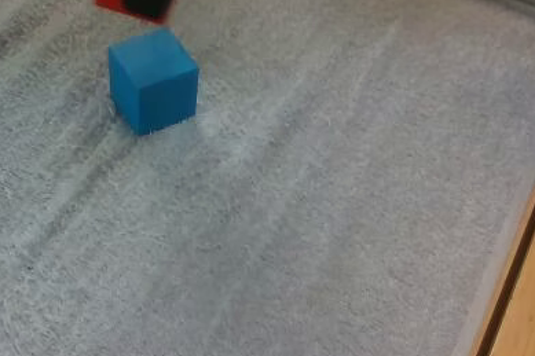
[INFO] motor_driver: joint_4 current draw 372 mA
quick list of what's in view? blue cube, partial red and black object, grey cloth, wooden edge
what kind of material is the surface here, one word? Fabric
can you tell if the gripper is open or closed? can't tell, no jaws clearly visible
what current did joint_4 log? 372 mA
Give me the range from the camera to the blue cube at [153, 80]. 43.7 centimeters
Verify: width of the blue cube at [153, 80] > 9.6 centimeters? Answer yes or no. no
